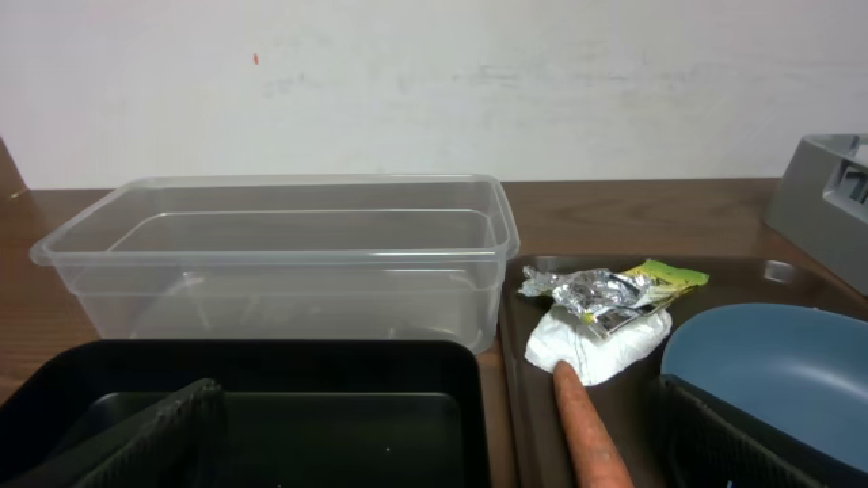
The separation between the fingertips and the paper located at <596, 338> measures 25.3 centimeters.
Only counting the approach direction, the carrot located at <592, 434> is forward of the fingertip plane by 10.4 centimeters.
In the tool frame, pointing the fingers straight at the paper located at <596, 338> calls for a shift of 11.5 centimeters right and 12.9 centimeters down.
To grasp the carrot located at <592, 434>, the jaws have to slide right.
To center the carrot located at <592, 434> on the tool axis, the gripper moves 8.8 centimeters right and 13.3 centimeters down.
